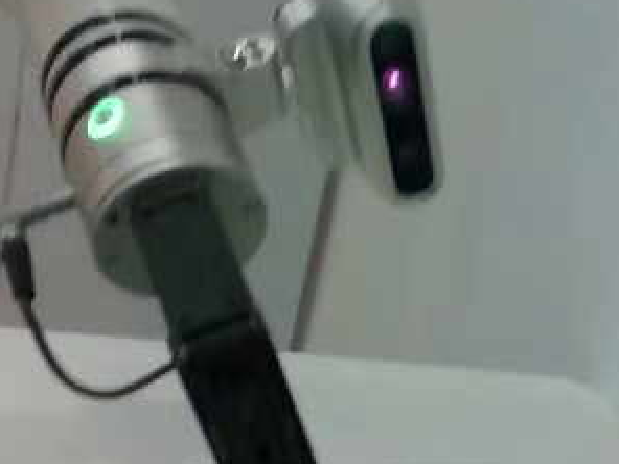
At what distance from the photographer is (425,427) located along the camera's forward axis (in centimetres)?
82.2

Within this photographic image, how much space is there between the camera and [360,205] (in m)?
1.450

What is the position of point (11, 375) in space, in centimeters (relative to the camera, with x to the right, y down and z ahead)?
(-17.5, 8.5, 77.4)

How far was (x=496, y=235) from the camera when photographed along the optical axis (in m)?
1.084

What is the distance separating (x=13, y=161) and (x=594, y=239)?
2.909 ft

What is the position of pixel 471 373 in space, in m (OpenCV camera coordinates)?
(0.118, 0.103, 0.916)

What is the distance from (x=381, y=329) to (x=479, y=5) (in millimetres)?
369

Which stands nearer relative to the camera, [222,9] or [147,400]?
[147,400]

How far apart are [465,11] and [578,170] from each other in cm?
30.2

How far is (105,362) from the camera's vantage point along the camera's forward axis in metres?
0.816

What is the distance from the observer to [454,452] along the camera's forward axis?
79.3 cm

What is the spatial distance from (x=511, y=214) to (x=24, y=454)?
49.9 centimetres

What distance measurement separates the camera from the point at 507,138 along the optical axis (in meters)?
1.077

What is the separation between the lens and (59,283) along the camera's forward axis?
1.660 m

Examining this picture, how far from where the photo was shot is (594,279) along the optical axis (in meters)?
0.913

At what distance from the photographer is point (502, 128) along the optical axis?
1.089 m

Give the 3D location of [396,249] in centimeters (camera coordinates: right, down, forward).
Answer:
(9.0, 1.8, 132.2)

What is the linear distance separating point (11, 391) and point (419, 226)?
59.0cm

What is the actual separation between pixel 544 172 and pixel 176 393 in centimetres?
37.2
